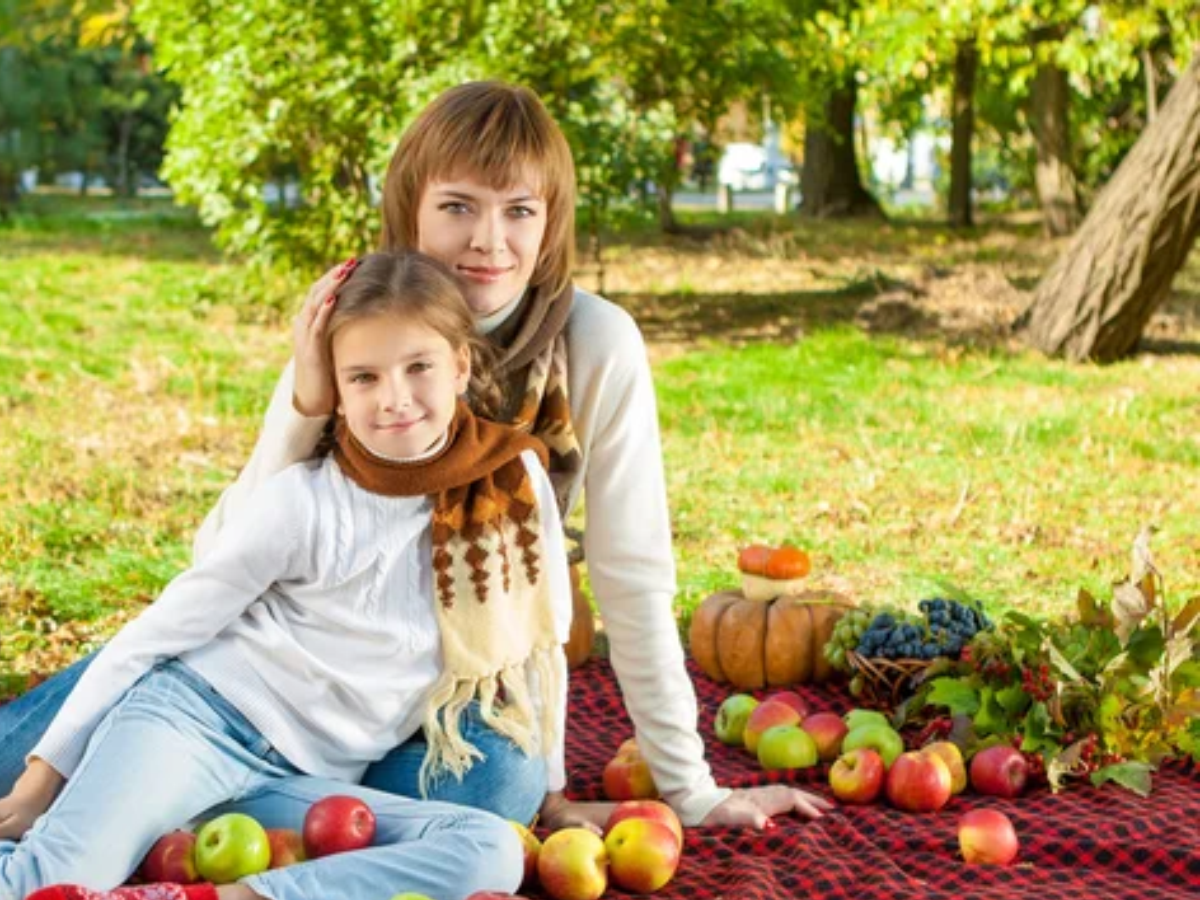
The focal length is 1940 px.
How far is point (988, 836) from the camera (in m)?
4.156
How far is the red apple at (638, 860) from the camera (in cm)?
399.2
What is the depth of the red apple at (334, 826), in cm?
380.3
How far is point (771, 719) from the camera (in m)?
4.969
